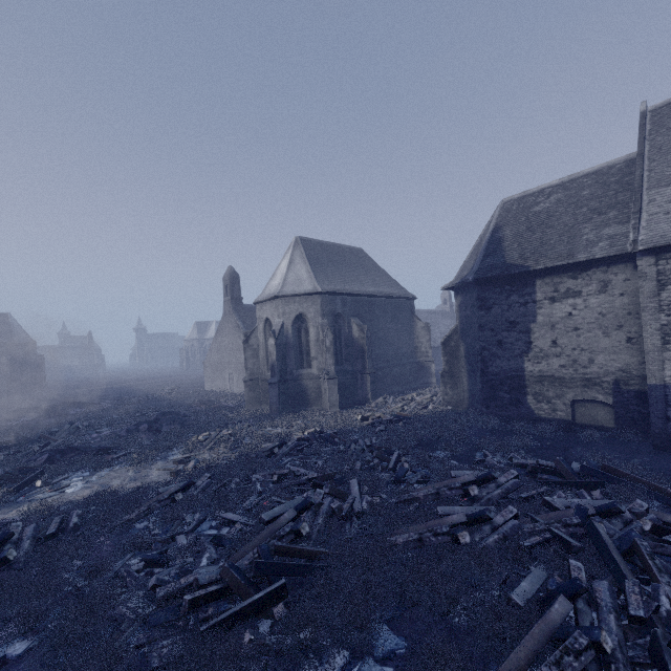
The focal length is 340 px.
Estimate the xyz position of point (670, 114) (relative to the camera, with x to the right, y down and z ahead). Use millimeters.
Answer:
(13253, -8731, 13273)

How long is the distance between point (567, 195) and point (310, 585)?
18.6 meters

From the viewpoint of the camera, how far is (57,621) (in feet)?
17.4

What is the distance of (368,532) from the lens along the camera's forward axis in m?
7.00

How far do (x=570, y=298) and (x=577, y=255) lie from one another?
1.73m

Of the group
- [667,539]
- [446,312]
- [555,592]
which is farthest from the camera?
[446,312]

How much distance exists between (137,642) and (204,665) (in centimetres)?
118

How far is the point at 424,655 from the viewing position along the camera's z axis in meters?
4.45

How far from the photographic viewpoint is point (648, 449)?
1172cm

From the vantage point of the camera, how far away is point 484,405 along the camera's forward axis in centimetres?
1678

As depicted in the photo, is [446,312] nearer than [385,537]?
No

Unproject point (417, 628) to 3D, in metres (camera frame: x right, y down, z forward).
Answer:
(1.26, 4.49, 5.14)

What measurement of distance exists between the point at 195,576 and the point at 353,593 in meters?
2.89

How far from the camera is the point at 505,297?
51.6ft

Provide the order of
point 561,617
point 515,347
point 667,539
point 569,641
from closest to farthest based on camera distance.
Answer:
point 569,641 < point 561,617 < point 667,539 < point 515,347

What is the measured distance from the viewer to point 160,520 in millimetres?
8383

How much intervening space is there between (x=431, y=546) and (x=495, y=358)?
38.1 feet

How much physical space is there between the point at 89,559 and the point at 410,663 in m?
6.87

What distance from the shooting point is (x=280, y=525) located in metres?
7.32

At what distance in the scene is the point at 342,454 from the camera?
38.8 ft

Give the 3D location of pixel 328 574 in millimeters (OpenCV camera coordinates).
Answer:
(-124, 4332, 6094)

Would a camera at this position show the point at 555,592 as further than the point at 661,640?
Yes

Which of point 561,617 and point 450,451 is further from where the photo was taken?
point 450,451
